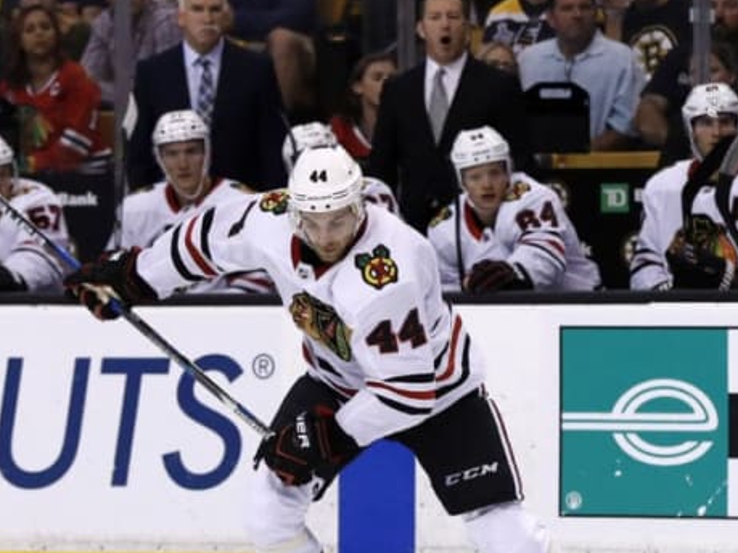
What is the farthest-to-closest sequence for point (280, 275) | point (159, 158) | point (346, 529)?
point (159, 158), point (346, 529), point (280, 275)

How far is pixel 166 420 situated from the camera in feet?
46.1

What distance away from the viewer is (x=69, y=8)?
18044 millimetres

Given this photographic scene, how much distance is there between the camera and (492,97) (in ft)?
54.2

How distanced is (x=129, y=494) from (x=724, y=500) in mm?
1719

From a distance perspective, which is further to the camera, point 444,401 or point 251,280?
point 251,280

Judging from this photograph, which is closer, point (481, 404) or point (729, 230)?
point (481, 404)

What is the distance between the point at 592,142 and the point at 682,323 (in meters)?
3.29

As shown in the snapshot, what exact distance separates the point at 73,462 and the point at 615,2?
3545 mm

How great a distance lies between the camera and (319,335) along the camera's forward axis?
1175cm

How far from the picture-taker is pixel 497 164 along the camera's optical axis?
15831mm

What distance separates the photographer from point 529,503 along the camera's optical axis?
1369cm

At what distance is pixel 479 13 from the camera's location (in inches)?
673

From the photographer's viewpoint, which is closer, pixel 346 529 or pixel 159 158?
pixel 346 529

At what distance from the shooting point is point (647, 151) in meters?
16.8

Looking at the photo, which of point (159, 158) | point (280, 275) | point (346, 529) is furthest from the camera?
point (159, 158)

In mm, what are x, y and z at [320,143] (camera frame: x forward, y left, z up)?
(16438, 158, 435)

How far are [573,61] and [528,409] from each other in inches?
132

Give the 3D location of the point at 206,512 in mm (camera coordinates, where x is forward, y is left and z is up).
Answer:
(13973, 453, -657)

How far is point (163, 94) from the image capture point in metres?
17.1

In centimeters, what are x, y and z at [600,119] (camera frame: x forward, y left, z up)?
(1686, -78, 53)

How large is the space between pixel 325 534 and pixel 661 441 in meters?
1.02

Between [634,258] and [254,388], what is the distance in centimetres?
233
